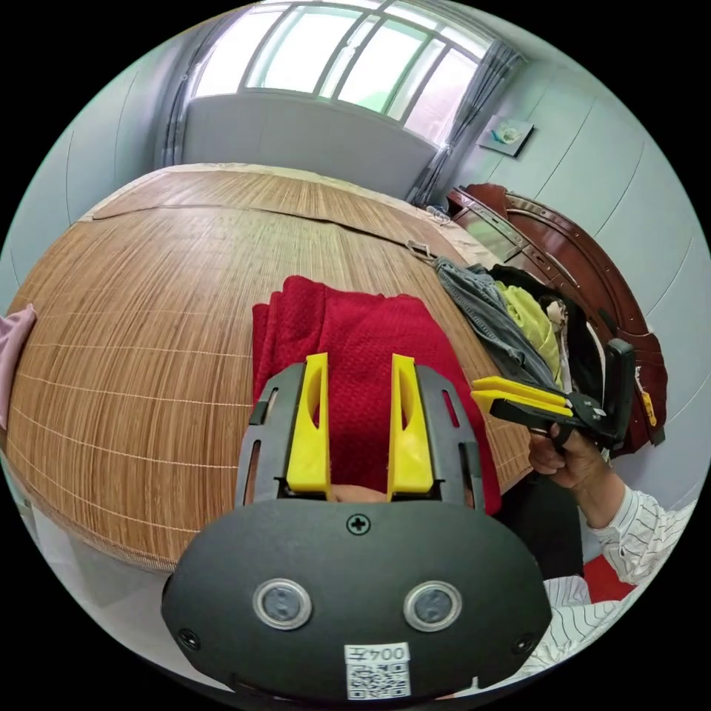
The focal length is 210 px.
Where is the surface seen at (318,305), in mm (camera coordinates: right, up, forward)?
(-58, 82, 299)

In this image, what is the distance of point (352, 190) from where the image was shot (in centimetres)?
112.7

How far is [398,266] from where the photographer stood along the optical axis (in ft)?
2.036

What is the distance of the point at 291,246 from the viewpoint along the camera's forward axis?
47.8 centimetres

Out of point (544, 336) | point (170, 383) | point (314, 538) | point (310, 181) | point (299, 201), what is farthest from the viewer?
point (310, 181)

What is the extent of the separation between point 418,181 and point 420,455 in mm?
2860

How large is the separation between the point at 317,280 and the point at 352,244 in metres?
0.261

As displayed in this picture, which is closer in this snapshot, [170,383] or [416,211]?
[170,383]

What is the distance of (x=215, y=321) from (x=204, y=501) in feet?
0.844

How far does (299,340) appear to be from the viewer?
0.835ft

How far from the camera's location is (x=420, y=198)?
6.289 feet

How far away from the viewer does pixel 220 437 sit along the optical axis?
206 mm

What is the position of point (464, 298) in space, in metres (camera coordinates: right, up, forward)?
(0.340, 0.200, 0.596)

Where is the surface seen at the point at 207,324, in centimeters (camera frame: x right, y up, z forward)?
(-23.7, 5.8, 27.6)

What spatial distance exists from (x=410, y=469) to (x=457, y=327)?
566 millimetres

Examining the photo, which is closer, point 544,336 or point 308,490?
point 308,490

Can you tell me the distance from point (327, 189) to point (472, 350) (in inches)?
45.05

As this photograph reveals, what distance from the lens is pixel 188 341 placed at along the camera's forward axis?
0.813 feet

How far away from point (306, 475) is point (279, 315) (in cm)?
25.0

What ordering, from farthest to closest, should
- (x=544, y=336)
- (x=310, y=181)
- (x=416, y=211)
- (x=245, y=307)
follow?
(x=416, y=211)
(x=310, y=181)
(x=544, y=336)
(x=245, y=307)

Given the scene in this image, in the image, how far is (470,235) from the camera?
1403 mm

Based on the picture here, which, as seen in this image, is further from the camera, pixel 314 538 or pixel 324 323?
pixel 324 323

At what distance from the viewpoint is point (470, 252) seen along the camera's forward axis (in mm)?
1181
